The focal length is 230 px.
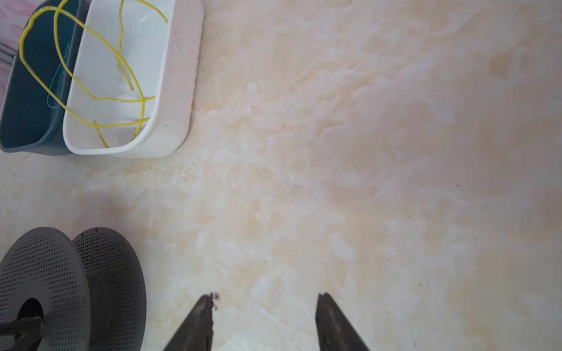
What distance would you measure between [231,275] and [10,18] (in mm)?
716

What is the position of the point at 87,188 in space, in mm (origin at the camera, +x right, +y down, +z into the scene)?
(-300, 18, 335)

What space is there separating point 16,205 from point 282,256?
0.521m

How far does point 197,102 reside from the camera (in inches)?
11.66

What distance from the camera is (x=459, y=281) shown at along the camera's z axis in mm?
182

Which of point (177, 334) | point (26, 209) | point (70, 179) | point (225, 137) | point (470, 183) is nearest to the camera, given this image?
point (177, 334)

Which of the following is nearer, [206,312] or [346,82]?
[206,312]

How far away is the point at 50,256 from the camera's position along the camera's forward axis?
0.233m

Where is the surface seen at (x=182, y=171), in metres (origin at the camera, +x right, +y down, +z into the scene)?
(-0.125, -0.004, 0.282)

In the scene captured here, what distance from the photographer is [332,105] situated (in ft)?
0.778

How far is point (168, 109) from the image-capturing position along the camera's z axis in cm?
25.0

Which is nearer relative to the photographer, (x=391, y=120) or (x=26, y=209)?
(x=391, y=120)

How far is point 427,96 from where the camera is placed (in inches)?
8.34

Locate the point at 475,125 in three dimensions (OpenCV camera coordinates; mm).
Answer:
(154, -37, 197)

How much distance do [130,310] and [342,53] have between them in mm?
359

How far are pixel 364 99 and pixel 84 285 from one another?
32.0 cm

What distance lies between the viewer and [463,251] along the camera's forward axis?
0.605 ft

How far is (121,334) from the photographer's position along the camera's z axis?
25.1 cm

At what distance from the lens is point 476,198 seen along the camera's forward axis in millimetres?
188

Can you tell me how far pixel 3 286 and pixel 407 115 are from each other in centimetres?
46.7

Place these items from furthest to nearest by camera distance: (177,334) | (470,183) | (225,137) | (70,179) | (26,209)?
(26,209) → (70,179) → (225,137) → (470,183) → (177,334)

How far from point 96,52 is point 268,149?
29.6 cm
